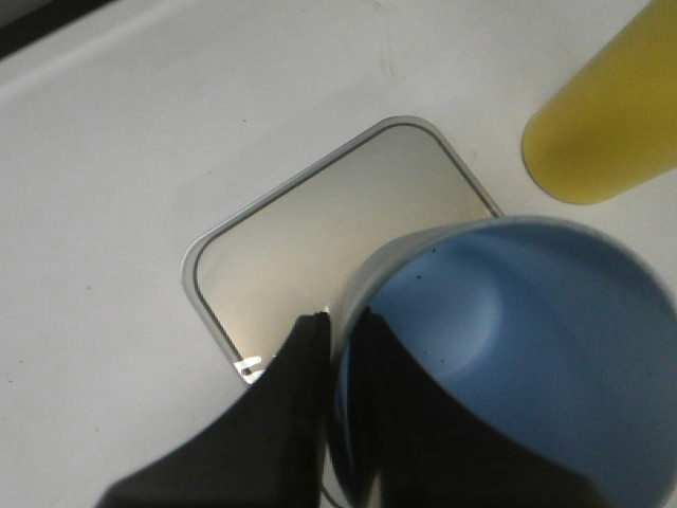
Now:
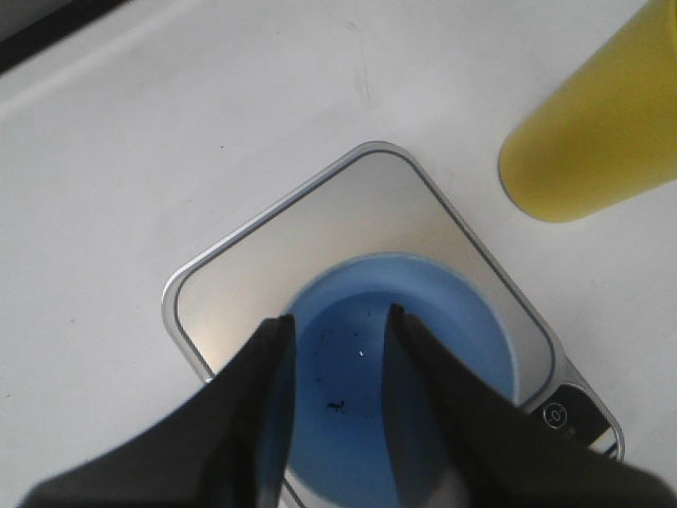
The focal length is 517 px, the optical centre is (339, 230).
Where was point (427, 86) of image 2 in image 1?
[452, 65]
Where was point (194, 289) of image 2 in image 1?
[214, 255]
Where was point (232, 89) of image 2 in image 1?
[255, 62]
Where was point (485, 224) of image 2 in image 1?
[506, 205]
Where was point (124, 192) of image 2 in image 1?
[145, 160]
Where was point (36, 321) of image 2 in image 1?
[54, 285]
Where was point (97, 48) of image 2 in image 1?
[122, 17]
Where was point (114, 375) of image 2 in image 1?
[131, 342]
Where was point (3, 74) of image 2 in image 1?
[28, 40]
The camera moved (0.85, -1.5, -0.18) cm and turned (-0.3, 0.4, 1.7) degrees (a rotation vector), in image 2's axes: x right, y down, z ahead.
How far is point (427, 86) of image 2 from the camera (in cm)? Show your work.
Match in image 1: (452, 65)
Lens distortion: small
Corrected for the turn = (452, 65) rotated by (0.3, -0.4, -1.7) degrees = (443, 59)
Disparity in y = 59 - 86 = -27 px
Pixels from centre = 59 - 230 = -171 px
Depth = (focal length · move down - pixels from centre · move ahead) / disparity = (517 · (-1.5) - (-171) · (-0.18)) / (-27) = (-775.5 - 30.78) / (-27) = -806.28 / (-27) = 29.9 cm
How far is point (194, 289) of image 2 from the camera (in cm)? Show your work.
Match in image 1: (214, 255)
Lens distortion: small
Corrected for the turn = (214, 255) rotated by (0.3, -0.4, -1.7) degrees = (211, 256)
Disparity in y = 256 - 289 = -33 px
Pixels from centre = 256 - 230 = 26 px
Depth = (focal length · move down - pixels from centre · move ahead) / disparity = (517 · (-1.5) - 26 · (-0.18)) / (-33) = (-775.5 - (-4.68)) / (-33) = -770.82 / (-33) = 23.4 cm
